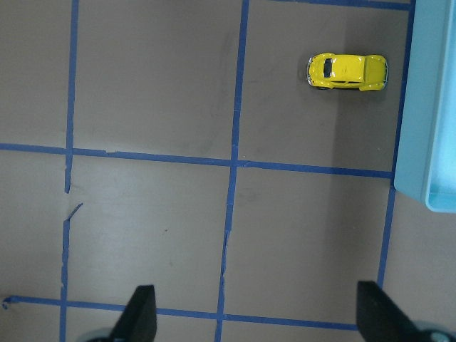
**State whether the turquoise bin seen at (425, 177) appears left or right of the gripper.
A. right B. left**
A

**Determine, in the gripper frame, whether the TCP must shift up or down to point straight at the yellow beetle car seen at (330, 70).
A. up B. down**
A

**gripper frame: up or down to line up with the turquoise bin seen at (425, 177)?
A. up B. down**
A

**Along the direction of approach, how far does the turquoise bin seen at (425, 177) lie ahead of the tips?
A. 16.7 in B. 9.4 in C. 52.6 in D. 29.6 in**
B

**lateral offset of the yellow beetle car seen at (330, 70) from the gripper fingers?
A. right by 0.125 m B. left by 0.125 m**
A

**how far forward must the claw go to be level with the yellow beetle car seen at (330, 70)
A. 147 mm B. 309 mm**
B

